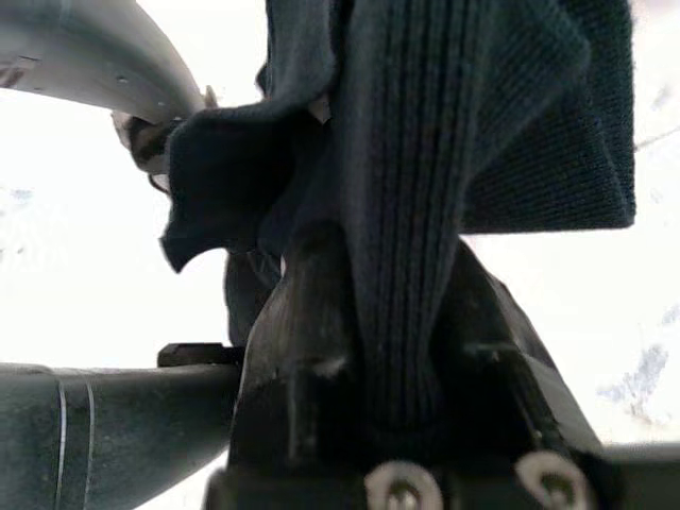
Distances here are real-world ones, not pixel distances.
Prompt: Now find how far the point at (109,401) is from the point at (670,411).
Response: 83.8 cm

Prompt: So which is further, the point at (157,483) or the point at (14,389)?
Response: the point at (157,483)

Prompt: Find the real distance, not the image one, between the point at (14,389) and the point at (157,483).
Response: 9.7 cm

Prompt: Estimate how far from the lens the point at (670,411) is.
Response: 69.6 cm

